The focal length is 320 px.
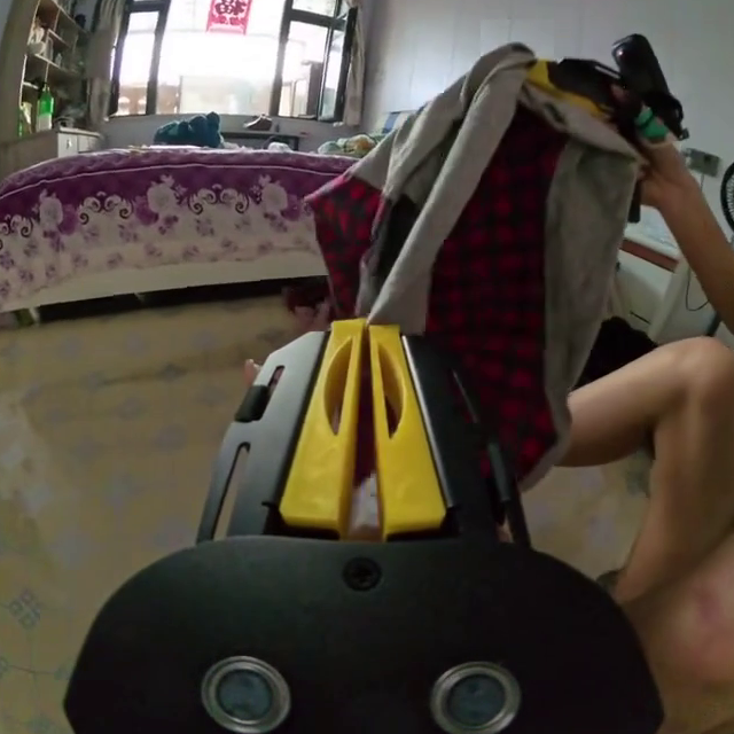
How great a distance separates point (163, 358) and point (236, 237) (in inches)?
17.92

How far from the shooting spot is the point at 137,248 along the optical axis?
0.809 m

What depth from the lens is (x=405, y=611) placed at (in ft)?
0.149

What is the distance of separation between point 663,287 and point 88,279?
6.758ft

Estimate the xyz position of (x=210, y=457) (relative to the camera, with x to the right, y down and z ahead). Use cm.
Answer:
(-35.2, 21.0, 67.1)

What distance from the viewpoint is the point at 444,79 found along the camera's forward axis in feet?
6.188

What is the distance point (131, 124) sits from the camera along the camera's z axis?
212.4 cm

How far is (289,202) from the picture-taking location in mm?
998

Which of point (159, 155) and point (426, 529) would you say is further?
point (159, 155)

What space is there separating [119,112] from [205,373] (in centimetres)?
349.0

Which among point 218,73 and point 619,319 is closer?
point 619,319

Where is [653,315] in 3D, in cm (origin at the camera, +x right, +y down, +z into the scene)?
(115.9, -16.7, 97.8)

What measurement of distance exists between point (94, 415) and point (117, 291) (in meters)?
0.418

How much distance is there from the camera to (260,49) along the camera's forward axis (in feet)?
7.551

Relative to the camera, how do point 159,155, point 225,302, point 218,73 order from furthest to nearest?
point 218,73 > point 225,302 > point 159,155

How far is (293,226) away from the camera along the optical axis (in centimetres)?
104.2

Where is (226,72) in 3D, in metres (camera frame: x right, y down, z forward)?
(-1.566, -3.072, 2.314)

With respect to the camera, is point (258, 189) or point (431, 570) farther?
point (258, 189)

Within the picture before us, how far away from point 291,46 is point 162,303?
3641 mm

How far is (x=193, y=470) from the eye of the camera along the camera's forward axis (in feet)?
2.073

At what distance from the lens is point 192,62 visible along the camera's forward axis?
2.078 metres

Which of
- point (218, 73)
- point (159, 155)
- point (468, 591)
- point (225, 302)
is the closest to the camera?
point (468, 591)

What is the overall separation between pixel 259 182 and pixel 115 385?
77.2cm
